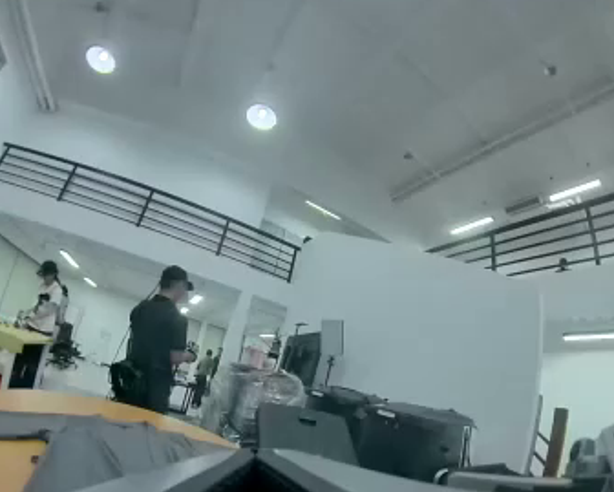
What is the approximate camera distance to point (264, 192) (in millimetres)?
5909

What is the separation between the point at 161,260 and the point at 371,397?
3.80 meters

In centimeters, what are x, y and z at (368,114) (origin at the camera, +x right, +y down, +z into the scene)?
(122.2, -256.1, 542.7)

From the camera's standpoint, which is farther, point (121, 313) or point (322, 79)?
point (121, 313)

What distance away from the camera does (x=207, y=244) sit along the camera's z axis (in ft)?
15.92

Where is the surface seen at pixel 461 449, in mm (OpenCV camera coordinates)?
(913, 1042, 1210)

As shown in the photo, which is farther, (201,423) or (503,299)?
(503,299)

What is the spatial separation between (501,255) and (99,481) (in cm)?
482.2

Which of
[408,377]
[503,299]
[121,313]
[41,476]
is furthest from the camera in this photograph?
[121,313]

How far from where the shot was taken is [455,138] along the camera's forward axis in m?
5.57

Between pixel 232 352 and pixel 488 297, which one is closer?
pixel 488 297

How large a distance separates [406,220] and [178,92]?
6361 mm

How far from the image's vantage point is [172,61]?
4498 millimetres

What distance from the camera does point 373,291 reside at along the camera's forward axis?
10.812 feet

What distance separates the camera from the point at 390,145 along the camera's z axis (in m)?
6.01

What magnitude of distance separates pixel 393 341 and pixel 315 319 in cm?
158.2

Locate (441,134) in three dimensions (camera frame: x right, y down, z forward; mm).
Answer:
(2730, -2306, 5572)

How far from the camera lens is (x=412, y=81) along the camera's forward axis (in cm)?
473.9

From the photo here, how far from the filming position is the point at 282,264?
554.4cm

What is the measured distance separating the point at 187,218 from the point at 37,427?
15.613 feet

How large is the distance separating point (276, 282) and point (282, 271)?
475 millimetres

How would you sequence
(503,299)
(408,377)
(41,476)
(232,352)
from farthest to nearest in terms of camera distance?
(232,352), (408,377), (503,299), (41,476)

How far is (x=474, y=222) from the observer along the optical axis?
706.8cm
